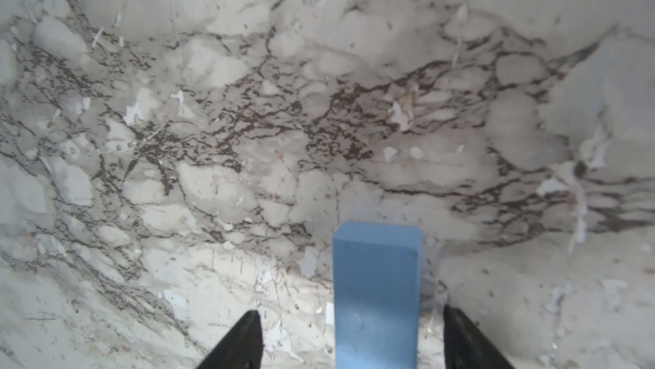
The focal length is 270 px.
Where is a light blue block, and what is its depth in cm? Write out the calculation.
Pixel: (377, 251)
Edge pixels: (335, 317), (418, 321)
Span in the image = √((418 − 335)² + (321 − 317)²) = 83 px
Actual span ≈ 2.7 cm
Distance = focal length × actual span / span in the image = 270 × 2.7 / 83 = 8.8 cm
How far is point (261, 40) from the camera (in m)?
0.097
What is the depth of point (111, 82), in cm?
12.2
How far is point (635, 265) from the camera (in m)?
0.078
